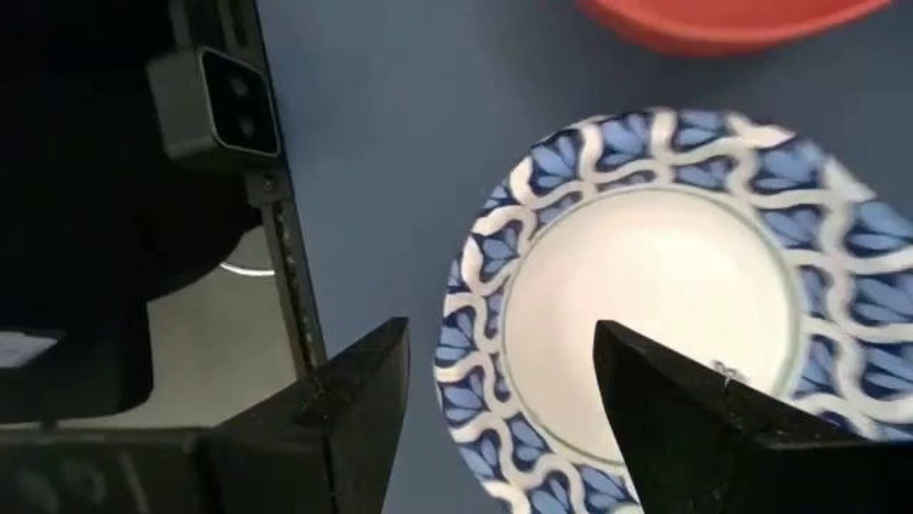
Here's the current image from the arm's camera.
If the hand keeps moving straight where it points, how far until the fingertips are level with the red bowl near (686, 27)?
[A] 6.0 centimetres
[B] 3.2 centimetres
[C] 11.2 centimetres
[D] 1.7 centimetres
[A] 6.0 centimetres
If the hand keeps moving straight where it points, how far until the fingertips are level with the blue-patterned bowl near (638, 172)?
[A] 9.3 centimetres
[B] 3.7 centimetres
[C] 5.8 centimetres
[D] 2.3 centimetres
[A] 9.3 centimetres
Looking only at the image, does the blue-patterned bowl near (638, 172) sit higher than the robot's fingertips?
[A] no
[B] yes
[B] yes
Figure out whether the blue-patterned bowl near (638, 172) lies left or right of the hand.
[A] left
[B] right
[B] right
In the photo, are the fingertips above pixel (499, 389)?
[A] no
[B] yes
[B] yes
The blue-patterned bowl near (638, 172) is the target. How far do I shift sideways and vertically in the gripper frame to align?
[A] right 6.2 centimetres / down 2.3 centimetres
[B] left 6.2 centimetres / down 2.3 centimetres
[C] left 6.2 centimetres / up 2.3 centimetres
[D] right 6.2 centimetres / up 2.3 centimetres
[D] right 6.2 centimetres / up 2.3 centimetres
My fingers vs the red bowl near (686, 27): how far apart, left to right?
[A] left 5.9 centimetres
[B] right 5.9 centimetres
[B] right 5.9 centimetres
